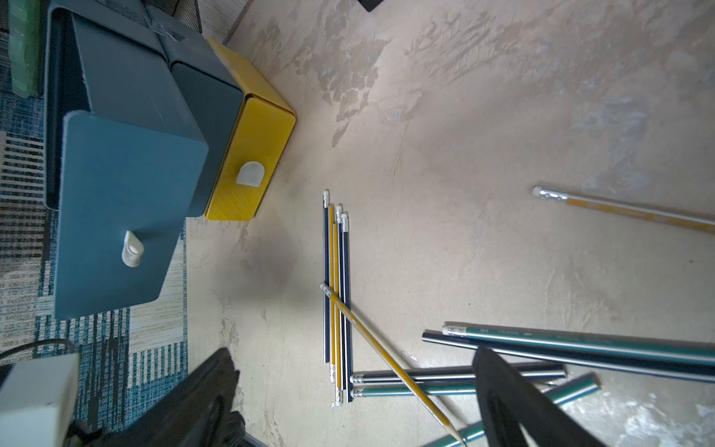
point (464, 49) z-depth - 0.210 m
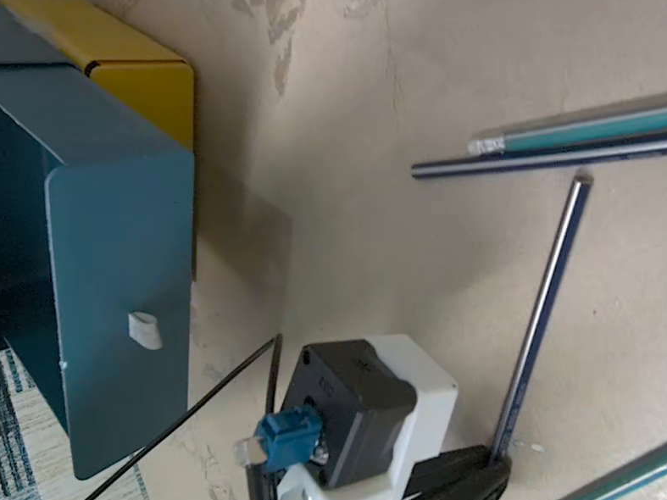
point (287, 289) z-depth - 0.391 m
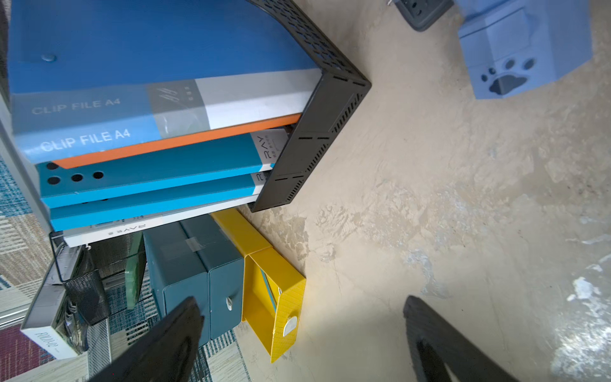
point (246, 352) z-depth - 0.760 m
